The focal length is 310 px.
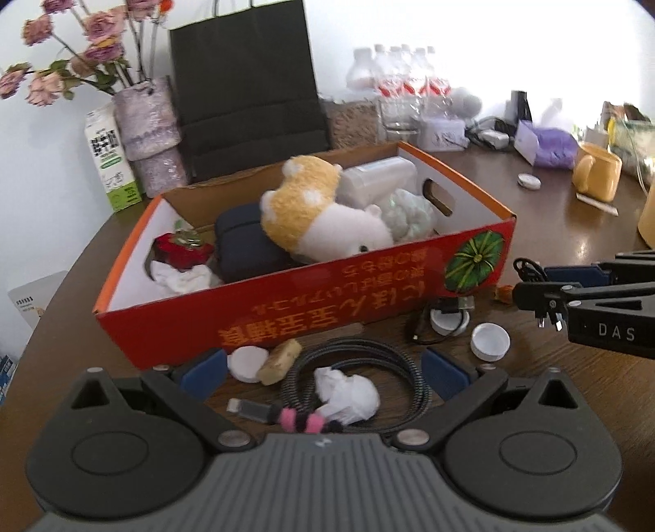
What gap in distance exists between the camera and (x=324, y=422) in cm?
14.8

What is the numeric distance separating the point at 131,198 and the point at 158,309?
521 millimetres

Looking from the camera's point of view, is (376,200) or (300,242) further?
(376,200)

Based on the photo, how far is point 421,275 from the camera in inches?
8.42

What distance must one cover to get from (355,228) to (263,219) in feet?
0.268

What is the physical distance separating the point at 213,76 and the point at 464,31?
0.589 m

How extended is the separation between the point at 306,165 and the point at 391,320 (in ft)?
0.535

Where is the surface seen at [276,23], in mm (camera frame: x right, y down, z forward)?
(-83, -434, 393)

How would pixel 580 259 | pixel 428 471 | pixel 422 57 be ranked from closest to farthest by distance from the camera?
pixel 428 471, pixel 580 259, pixel 422 57

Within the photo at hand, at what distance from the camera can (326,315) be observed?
8.51 inches

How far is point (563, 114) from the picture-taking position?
42.5 cm

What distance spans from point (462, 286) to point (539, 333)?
8.0 cm

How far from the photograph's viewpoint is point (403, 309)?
234 mm

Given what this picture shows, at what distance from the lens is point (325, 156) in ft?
1.215

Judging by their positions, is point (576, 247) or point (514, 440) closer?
point (514, 440)

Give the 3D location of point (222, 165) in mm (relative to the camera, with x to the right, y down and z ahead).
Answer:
(-196, -207, 537)

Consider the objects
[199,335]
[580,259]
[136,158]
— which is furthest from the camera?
[136,158]

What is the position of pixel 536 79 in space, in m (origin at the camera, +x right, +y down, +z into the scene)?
(0.605, -0.555, 0.579)

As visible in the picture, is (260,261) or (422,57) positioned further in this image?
(422,57)

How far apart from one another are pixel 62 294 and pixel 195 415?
45.4cm

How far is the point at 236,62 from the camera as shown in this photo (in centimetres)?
43.1

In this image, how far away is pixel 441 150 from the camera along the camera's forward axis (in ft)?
1.826

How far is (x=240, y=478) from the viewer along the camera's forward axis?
0.046 m
